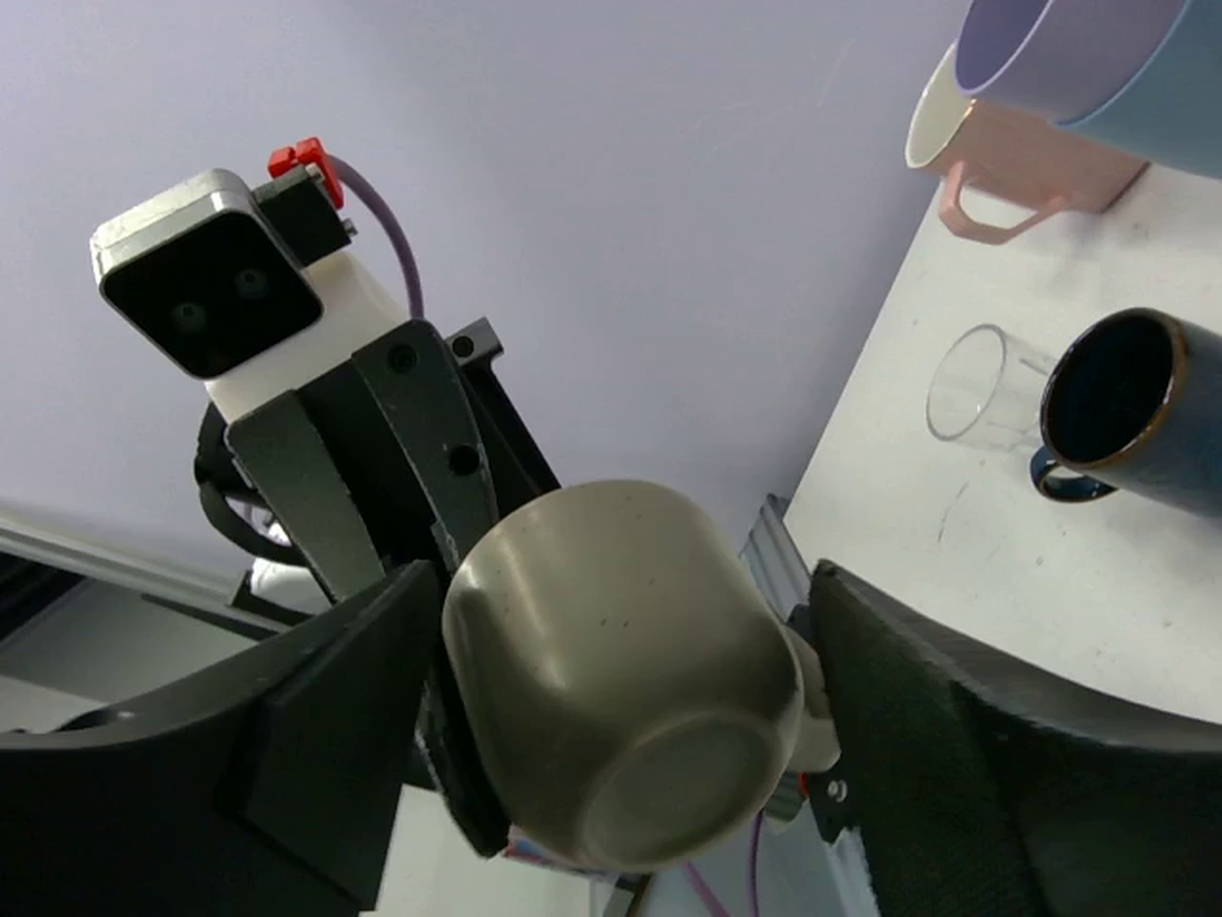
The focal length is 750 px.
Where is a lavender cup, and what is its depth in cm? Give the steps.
Location: (1051, 58)
Edge pixels: (957, 61), (1144, 61)
Size in the image = 1144 - 957 = 187 px
Actual size: about 7.4 cm
Distance from the camera = focal length * actual size / size in the image = 750 * 7.4 / 187 = 29.7 cm
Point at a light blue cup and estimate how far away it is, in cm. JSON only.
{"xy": [1165, 115], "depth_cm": 28.7}
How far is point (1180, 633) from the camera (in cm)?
30.1
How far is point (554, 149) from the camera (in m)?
0.680
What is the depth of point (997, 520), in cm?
43.6
